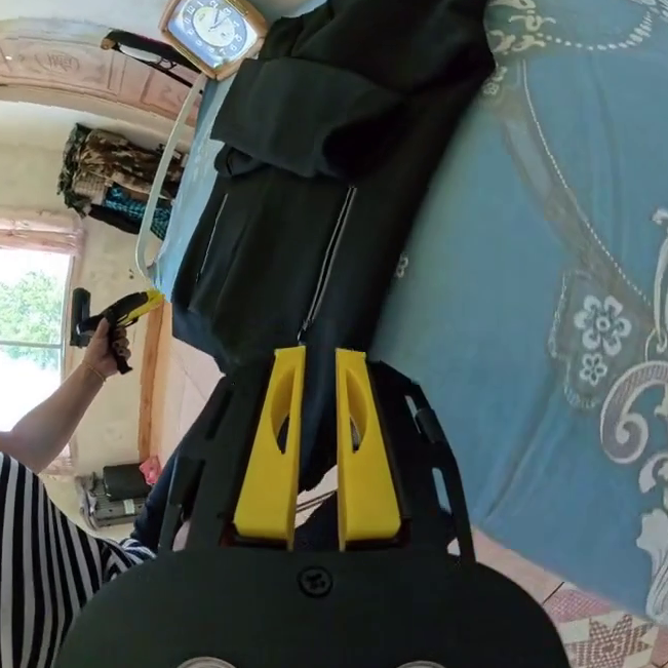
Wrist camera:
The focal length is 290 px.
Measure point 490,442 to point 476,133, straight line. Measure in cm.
Approximately 25.3 cm.
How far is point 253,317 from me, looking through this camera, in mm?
Looks like 380 mm.
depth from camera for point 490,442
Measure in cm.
Roughly 17.4 cm from the viewpoint.
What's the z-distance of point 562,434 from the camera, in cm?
About 14.2 cm from the camera.
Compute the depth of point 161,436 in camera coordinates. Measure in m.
About 2.484 m from the camera.
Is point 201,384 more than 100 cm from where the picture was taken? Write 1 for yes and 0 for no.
1
